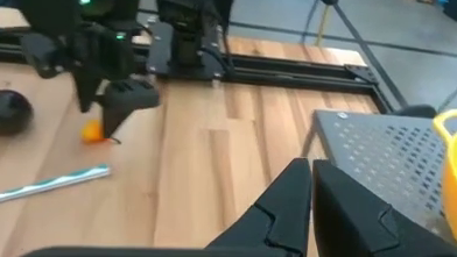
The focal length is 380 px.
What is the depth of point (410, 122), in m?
0.43
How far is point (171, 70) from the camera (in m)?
0.64
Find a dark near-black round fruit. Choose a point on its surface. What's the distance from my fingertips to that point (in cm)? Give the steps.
Where the fingertips would meet: pixel (317, 172), depth: about 10.9 cm
Dark near-black round fruit: pixel (6, 111), depth: about 46.0 cm
Ahead = object depth - fingertip depth = 46.0 - 10.9 = 35.1 cm
Right of the fingertips: about -34.8 cm
Down from the fingertips: about -1.5 cm
Straight-line distance = sqrt(ahead^2 + right^2 + down^2) = sqrt(35.1^2 + (-34.8)^2 + (-1.5)^2) = 49.4 cm
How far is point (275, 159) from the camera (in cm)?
55.6
